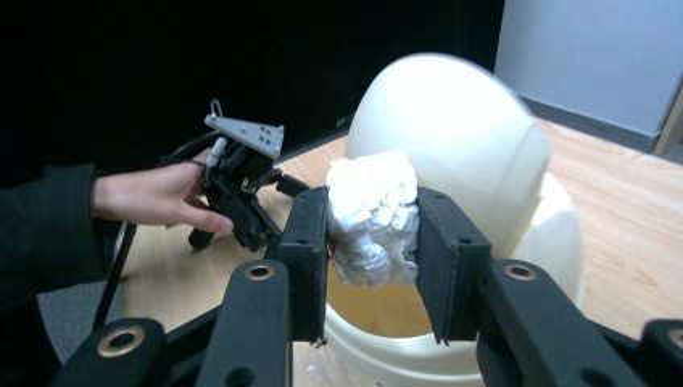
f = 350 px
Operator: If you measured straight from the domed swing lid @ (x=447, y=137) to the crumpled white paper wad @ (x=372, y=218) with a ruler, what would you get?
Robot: 4.5 centimeters
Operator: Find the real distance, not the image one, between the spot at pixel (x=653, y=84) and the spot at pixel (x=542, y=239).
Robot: 155.5 centimeters
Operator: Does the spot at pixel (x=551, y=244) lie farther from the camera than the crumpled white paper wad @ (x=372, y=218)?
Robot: yep
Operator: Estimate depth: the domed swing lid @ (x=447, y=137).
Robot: 11.7 centimeters
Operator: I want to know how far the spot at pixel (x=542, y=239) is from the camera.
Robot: 12.3 centimeters
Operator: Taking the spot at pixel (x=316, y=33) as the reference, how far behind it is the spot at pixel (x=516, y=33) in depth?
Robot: 20.3 centimeters
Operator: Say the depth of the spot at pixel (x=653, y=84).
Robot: 122.2 centimeters
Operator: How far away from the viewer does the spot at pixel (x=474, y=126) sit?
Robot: 11.4 centimeters
